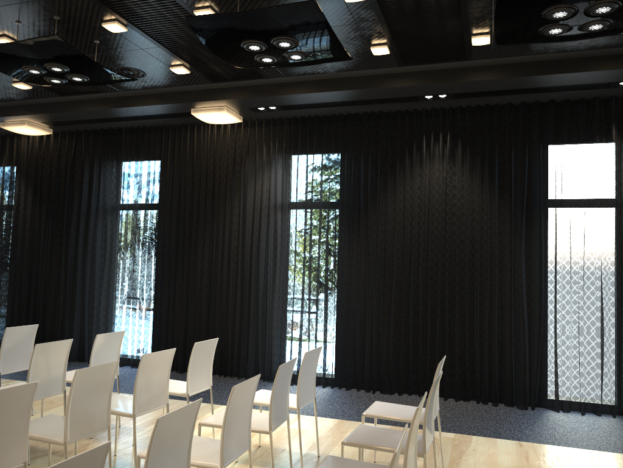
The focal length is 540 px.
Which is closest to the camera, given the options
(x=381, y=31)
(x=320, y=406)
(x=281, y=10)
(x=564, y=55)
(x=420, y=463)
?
(x=281, y=10)

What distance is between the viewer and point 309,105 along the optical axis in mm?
6743

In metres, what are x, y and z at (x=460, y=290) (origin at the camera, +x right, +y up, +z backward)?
(1.74, -0.66, -6.32)

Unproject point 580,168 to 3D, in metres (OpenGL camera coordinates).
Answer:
(2.97, 0.72, -5.97)

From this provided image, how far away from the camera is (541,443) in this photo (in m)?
4.82

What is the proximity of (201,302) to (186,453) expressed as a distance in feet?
16.0

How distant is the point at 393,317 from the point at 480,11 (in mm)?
3472

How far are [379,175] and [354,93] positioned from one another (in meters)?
1.05

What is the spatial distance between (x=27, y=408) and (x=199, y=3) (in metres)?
3.37

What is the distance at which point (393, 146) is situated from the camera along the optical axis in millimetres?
6719

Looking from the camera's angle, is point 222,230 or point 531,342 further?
point 222,230

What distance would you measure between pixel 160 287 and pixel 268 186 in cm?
208

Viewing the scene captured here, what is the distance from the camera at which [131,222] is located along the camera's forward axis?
25.4 feet

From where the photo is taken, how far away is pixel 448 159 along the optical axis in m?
6.40

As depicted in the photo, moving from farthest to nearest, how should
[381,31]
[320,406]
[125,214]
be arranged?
[125,214], [320,406], [381,31]

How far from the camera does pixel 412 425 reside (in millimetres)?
2465

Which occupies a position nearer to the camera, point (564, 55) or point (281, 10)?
point (281, 10)

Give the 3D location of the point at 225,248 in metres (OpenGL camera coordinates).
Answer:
(-1.15, -0.20, -7.24)

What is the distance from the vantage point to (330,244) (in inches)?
270

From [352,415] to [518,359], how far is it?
6.52 ft

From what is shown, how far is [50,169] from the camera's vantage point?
8.27 metres

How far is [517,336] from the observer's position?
605 centimetres

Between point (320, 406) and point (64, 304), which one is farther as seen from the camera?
point (64, 304)
